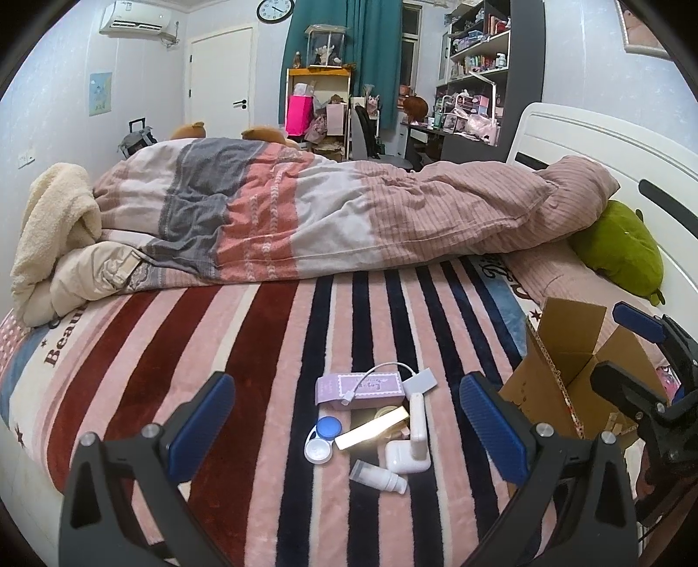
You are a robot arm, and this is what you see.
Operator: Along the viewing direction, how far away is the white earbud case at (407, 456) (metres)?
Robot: 0.250 metres from the camera.
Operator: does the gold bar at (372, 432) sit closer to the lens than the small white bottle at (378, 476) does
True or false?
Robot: False.
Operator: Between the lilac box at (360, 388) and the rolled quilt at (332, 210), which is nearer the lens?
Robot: The lilac box.
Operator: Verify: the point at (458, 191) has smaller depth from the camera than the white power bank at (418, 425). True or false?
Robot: False.
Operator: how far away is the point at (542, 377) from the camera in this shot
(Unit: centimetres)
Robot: Somewhere near 19.8 centimetres.
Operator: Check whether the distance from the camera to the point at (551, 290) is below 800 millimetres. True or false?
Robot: True.
